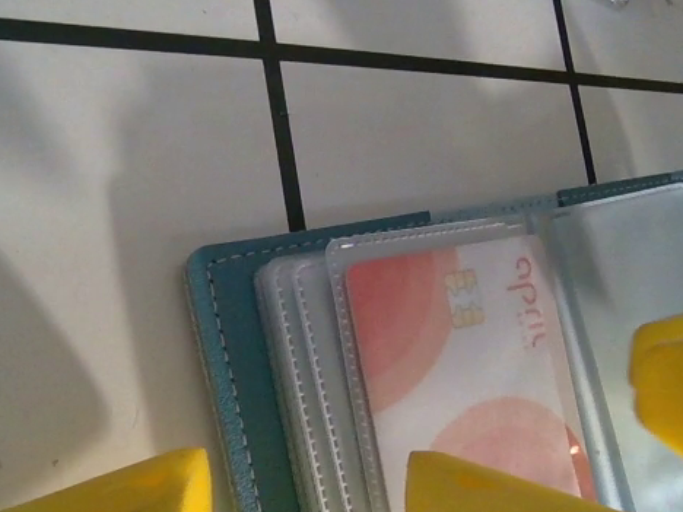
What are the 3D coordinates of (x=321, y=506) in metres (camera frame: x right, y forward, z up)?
(-0.003, 0.100, -0.044)

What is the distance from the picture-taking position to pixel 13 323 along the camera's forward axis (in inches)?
3.43

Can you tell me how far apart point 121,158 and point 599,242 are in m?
0.122

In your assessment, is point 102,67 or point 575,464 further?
point 575,464

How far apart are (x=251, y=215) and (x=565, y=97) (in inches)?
4.28

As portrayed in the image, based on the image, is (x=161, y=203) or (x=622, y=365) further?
(x=622, y=365)

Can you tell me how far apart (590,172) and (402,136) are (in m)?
0.069

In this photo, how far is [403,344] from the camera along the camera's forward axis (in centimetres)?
11.0

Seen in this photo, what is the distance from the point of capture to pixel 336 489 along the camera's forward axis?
3.98 inches

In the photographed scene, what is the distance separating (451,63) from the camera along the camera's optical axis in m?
0.149

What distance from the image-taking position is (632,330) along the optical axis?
0.518 ft

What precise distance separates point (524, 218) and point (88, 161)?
0.098 metres

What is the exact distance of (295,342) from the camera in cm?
10.0

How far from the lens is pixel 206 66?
112 mm

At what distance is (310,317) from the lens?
101mm

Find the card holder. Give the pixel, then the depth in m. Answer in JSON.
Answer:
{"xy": [222, 353], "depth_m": 0.099}

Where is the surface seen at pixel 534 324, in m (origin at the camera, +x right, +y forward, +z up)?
(0.043, 0.132, -0.015)

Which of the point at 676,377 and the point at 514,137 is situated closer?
the point at 676,377
